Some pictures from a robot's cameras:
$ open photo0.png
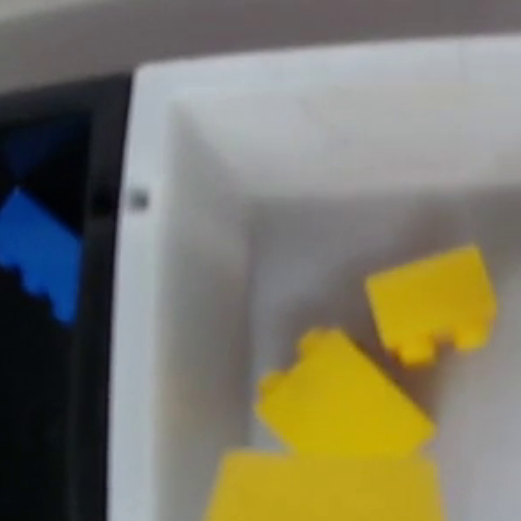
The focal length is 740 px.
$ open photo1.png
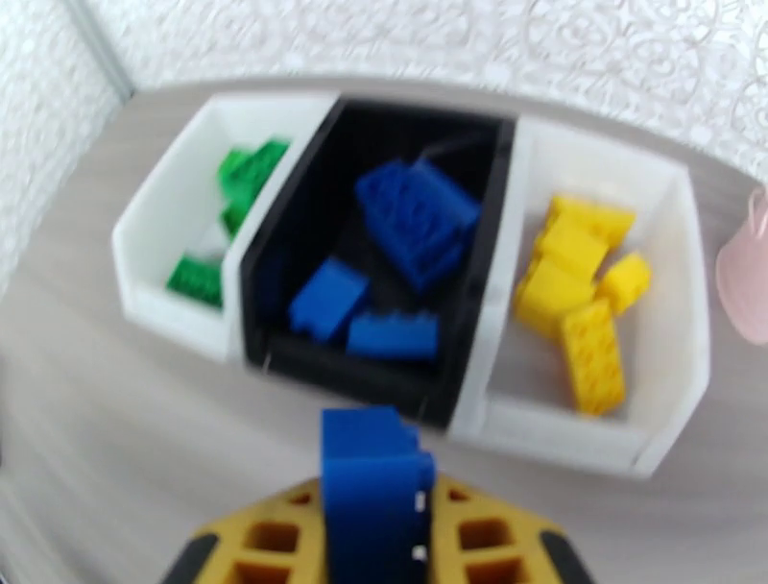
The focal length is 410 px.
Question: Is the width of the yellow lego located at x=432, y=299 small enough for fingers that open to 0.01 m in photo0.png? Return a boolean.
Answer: False

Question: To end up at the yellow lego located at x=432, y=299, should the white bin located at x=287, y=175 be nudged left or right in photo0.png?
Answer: Right.

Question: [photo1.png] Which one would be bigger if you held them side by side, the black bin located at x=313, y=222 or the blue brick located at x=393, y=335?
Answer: The black bin.

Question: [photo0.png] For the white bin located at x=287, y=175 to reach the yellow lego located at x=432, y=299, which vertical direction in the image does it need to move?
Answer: Down.

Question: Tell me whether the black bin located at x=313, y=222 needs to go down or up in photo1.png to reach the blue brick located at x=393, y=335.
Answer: Down.

